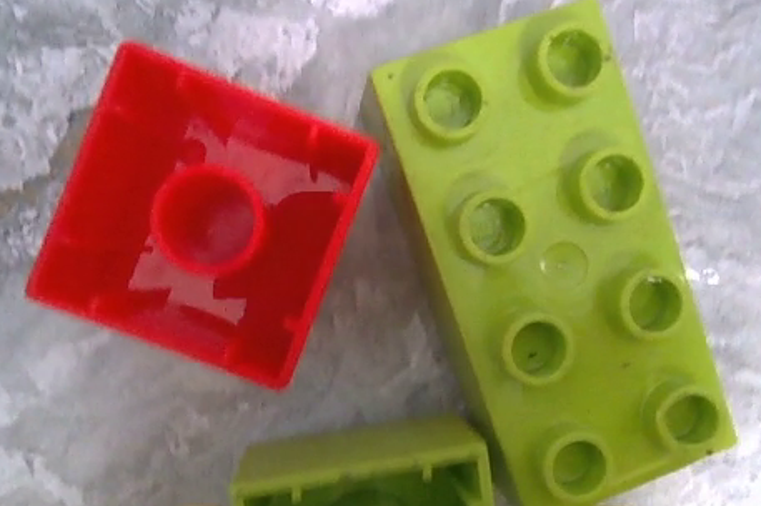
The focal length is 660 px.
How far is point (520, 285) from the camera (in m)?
0.08
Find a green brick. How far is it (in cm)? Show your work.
Position in the image: (507, 125)
Edges: (473, 37), (624, 490)
Size in the image = √((624 - 473)² + (490 - 37)²) = 478 px
Physical size ≈ 6.2 cm
Depth = focal length × physical size / size in the image = 660 × 6.2 / 478 = 8.6 cm
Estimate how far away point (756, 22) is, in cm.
10.6
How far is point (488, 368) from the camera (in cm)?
8.5
